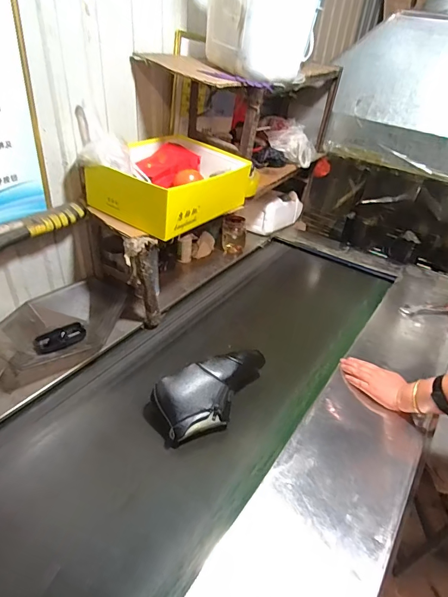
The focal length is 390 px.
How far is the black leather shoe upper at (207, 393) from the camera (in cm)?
90.0
